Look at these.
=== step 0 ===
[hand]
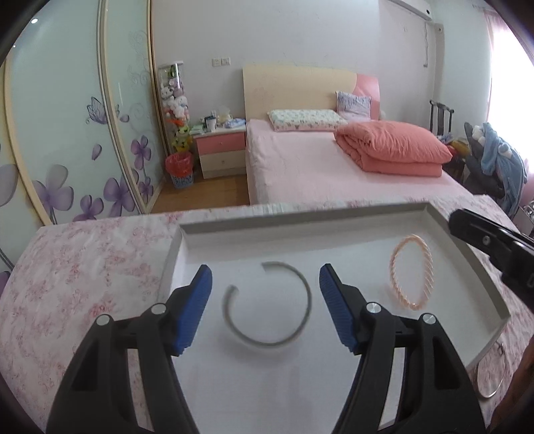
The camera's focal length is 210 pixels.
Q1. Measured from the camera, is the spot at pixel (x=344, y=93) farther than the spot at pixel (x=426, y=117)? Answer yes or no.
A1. no

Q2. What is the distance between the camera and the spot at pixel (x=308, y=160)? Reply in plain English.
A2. Looks like 1.12 meters.

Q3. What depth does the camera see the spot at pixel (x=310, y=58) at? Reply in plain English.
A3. Roughly 1.54 meters from the viewpoint.

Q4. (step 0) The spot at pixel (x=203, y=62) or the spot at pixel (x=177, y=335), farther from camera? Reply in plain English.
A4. the spot at pixel (x=203, y=62)

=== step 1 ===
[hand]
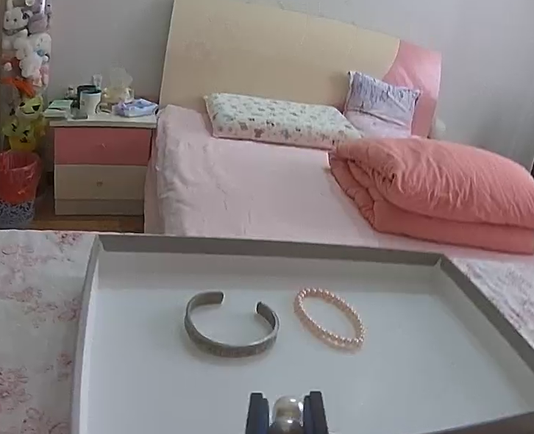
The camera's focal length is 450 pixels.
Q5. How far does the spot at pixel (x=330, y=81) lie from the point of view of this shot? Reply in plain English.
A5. Roughly 2.26 meters from the viewpoint.

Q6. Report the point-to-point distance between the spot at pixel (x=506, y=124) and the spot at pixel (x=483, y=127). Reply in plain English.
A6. Just about 0.20 meters.

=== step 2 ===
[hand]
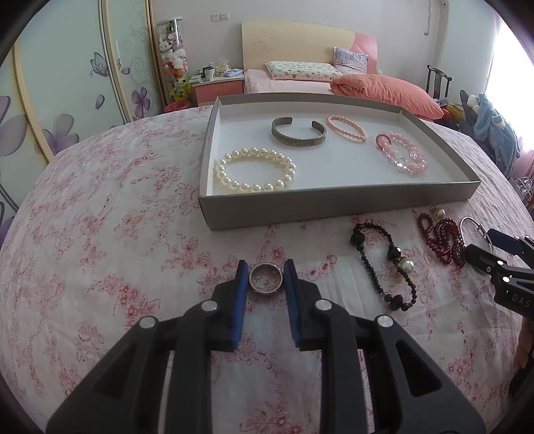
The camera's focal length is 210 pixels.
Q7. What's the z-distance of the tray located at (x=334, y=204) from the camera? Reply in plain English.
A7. I'd estimate 0.14 meters.

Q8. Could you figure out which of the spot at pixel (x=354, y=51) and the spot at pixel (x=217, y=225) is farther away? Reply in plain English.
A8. It's the spot at pixel (x=354, y=51).

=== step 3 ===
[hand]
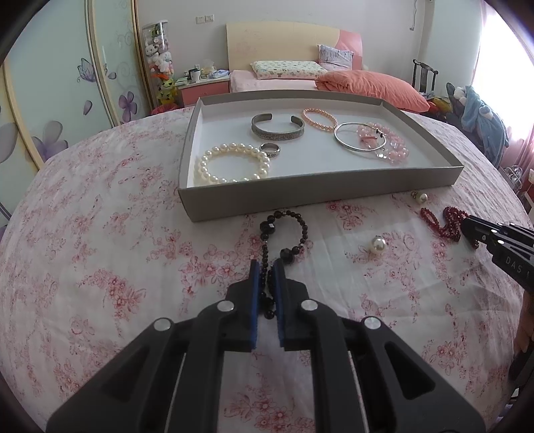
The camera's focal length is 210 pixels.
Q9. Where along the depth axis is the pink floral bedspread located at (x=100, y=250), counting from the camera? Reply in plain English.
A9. Close to 0.13 meters.

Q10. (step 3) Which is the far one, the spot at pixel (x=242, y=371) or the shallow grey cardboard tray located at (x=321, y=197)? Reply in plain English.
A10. The shallow grey cardboard tray located at (x=321, y=197), I'd say.

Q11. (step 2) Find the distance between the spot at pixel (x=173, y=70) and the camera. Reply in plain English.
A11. About 1.40 meters from the camera.

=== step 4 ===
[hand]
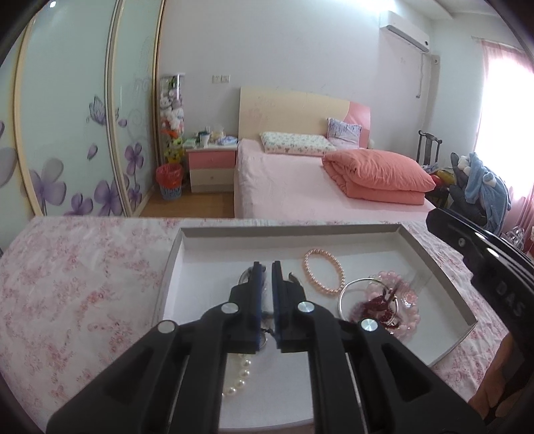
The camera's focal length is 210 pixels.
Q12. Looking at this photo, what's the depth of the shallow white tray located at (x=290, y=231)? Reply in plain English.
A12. Somewhere near 0.25 meters.

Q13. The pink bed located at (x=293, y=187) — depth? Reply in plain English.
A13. Estimated at 1.15 meters.

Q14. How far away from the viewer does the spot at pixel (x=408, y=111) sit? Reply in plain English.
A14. Maybe 1.99 meters.

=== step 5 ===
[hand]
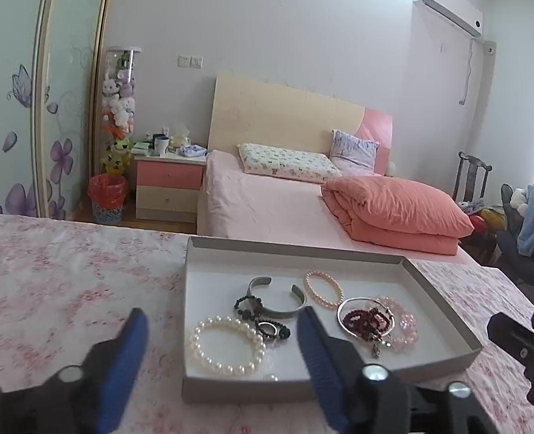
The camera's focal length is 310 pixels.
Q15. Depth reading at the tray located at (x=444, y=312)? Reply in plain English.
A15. The tray located at (x=444, y=312) sits about 0.34 meters away.

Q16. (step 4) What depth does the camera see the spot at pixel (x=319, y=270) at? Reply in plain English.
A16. The camera is 0.23 meters from the spot at pixel (x=319, y=270).

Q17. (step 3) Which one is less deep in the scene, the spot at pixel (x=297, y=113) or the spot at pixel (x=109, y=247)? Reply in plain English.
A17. That would be the spot at pixel (x=109, y=247).

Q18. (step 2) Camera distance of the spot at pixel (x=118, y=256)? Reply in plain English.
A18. Maybe 0.13 meters.

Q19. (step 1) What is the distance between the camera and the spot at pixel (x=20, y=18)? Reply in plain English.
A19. Roughly 1.63 meters from the viewpoint.

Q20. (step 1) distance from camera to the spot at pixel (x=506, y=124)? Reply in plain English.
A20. Roughly 2.71 meters from the viewpoint.

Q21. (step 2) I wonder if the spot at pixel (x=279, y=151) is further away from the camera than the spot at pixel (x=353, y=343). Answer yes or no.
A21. yes

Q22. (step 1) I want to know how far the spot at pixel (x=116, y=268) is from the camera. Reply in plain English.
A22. It's about 0.34 meters away.

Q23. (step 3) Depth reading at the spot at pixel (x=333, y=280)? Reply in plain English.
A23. Around 0.12 meters.

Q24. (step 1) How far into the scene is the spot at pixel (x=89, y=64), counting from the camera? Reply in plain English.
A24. About 2.01 meters.

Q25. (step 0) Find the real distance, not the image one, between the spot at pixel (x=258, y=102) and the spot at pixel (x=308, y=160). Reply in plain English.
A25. The distance is about 1.04 meters.

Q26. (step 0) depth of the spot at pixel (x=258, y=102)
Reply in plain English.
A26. 1.74 meters, roughly.

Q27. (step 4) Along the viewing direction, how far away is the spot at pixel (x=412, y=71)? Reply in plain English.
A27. Its depth is about 1.66 meters.

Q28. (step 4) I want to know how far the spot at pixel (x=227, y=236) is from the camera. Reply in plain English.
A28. Roughly 0.24 meters.

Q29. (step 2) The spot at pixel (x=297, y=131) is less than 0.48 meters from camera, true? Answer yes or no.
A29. yes

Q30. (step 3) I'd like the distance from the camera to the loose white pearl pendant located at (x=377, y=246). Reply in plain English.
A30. Roughly 0.13 meters from the viewpoint.

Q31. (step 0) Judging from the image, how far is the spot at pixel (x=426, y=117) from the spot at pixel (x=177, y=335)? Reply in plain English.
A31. About 3.31 meters.

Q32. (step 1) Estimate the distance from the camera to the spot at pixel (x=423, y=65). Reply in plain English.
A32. Around 2.33 meters.

